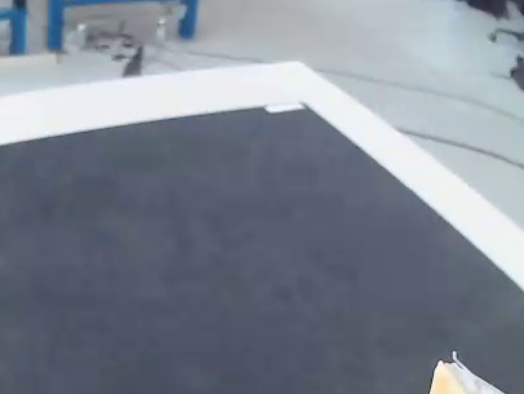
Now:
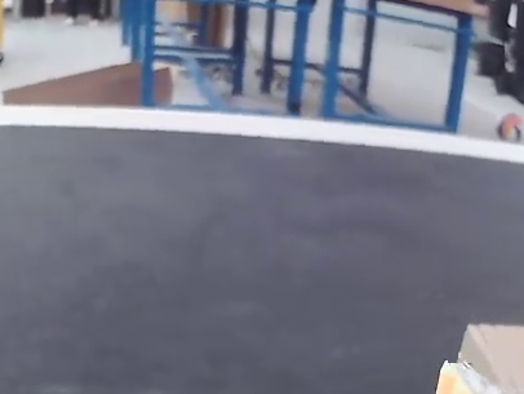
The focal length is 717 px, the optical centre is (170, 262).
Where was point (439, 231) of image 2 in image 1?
[124, 267]
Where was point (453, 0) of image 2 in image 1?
out of view
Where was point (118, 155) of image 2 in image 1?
out of view
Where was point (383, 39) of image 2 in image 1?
out of view
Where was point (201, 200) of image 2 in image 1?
out of view
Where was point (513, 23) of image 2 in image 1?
out of view
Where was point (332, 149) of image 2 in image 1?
[8, 147]
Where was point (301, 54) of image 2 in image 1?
out of view
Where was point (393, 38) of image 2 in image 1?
out of view
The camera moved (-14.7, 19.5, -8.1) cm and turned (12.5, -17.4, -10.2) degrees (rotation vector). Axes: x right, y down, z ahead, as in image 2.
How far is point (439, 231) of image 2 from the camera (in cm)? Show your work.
Same point in image 1: (124, 267)
Lens distortion: too large to triangulate
Estimated depth ≈ 73.1 cm
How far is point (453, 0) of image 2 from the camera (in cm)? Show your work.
Same point in image 1: out of view, so can't triangulate
Estimated depth ≈ 277.0 cm
